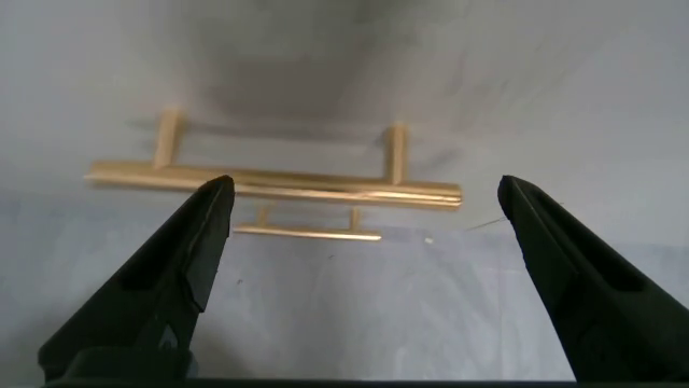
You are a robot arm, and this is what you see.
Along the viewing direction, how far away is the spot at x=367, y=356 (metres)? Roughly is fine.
I'd estimate 0.54 metres.

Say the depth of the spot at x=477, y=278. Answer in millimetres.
Maybe 566 millimetres.

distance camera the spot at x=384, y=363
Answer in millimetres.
Approximately 541 millimetres.

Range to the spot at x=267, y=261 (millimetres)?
About 565 millimetres from the camera.

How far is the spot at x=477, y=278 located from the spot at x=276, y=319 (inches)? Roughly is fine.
roughly 13 inches

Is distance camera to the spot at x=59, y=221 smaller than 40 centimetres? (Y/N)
N

